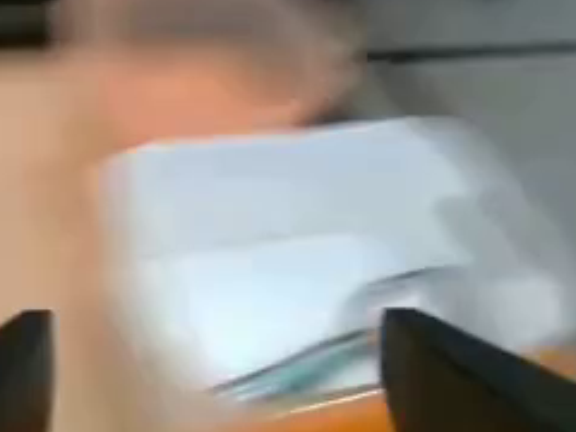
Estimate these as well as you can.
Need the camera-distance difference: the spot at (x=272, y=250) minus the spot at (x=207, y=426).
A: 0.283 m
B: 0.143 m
B
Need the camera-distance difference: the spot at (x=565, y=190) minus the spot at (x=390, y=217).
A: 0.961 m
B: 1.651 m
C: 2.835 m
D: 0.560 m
B
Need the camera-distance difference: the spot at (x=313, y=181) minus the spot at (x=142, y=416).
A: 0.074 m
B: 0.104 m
A
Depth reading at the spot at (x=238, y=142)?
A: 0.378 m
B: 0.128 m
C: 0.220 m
A
